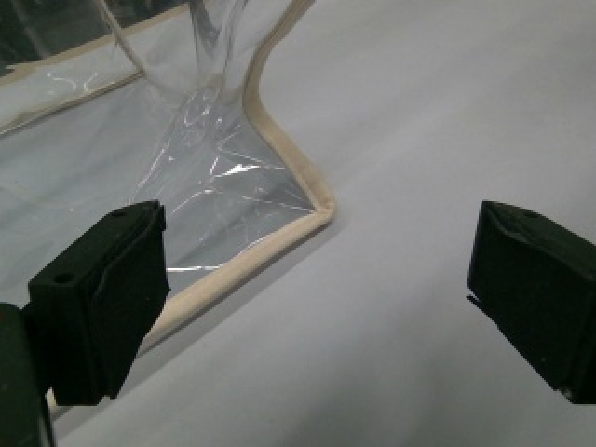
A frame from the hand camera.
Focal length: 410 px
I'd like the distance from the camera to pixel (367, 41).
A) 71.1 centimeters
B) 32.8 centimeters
B

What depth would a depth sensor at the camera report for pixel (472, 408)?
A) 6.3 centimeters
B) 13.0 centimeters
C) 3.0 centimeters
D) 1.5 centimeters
B

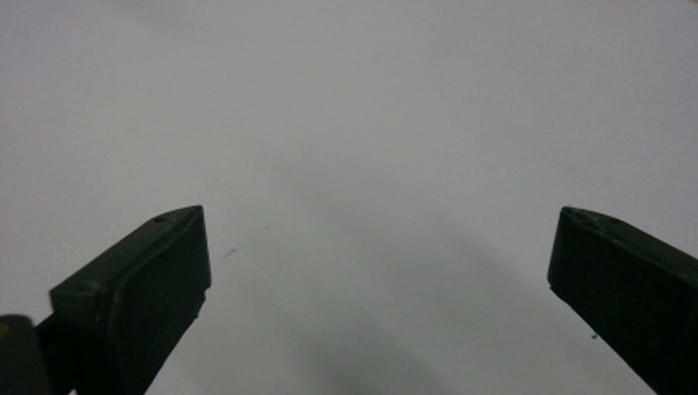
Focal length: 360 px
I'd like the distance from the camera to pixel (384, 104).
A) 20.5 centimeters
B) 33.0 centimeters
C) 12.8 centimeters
A

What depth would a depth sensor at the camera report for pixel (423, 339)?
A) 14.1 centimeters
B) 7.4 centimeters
A

